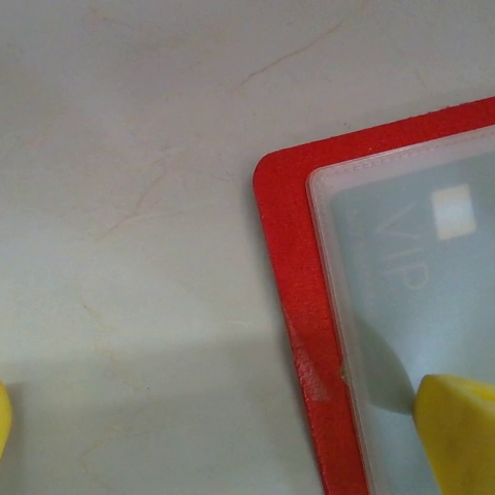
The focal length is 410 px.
distance, fingertips to the card holder @ (301, 309): 3.0 centimeters
